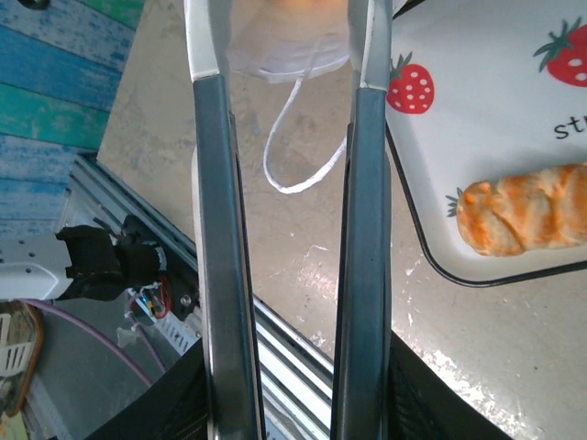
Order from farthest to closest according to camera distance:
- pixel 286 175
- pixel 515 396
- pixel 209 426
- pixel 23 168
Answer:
pixel 23 168
pixel 286 175
pixel 515 396
pixel 209 426

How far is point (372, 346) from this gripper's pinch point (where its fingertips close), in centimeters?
2.8

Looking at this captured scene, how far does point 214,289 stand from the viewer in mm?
74

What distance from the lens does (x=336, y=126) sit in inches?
15.36

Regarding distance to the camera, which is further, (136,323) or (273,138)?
(136,323)

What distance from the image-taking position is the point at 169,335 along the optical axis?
0.527 metres

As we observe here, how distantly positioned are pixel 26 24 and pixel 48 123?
0.157m

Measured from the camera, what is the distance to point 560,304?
279 mm

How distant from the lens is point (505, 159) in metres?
0.299

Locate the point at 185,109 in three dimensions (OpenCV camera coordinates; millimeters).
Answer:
(-158, -159, 525)

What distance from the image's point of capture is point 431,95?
334 mm

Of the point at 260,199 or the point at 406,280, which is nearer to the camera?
the point at 406,280

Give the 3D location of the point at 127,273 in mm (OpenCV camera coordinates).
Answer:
(-220, 74, 475)

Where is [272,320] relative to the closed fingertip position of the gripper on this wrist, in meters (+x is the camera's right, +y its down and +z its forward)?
(-0.026, 0.090, 0.334)

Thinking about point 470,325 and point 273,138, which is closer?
point 470,325

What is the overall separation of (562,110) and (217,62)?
12.05 inches

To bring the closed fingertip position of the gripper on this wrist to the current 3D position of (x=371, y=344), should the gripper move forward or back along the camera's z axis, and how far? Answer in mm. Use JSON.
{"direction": "back", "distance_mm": 23}

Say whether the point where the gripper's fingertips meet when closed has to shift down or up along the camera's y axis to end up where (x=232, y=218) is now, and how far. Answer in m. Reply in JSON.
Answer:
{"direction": "up", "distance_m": 0.032}

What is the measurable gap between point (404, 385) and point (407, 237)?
287mm

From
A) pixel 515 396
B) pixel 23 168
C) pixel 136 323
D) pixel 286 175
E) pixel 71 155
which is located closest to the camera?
pixel 515 396

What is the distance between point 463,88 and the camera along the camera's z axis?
0.319m

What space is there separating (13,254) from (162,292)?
19.8cm

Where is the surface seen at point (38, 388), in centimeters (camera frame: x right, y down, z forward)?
(-53.9, 35.9, 75.0)

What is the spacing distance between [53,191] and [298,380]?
1.981 feet

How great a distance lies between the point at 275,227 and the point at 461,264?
0.680 feet

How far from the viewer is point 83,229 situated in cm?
44.0

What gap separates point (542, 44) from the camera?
0.288 metres
